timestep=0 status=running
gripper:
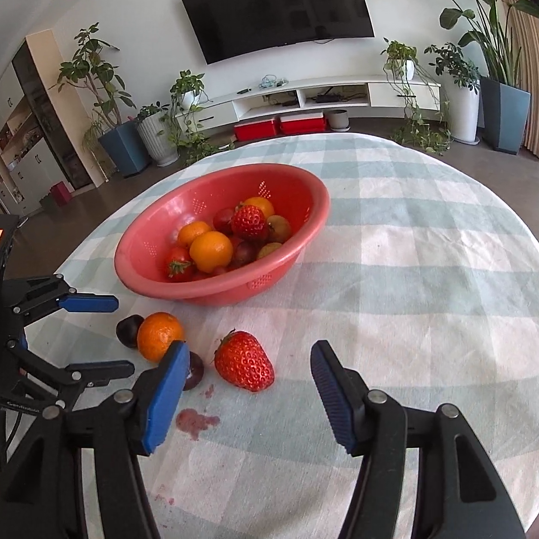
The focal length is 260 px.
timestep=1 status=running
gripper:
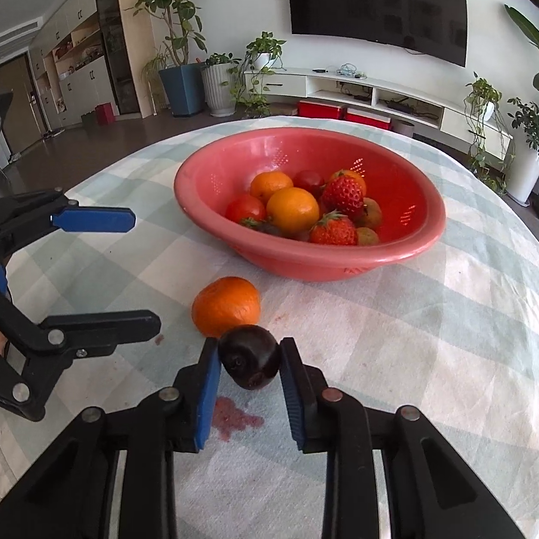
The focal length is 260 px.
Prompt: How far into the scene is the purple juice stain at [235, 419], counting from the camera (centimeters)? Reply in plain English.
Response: About 12.3 centimeters.

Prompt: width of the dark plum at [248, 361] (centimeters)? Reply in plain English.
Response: 2.5 centimeters

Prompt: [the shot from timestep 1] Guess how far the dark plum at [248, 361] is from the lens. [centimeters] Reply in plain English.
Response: The camera is 10.6 centimeters from the dark plum at [248, 361].

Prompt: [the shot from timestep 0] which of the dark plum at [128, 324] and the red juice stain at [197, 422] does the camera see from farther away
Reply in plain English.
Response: The dark plum is deeper.

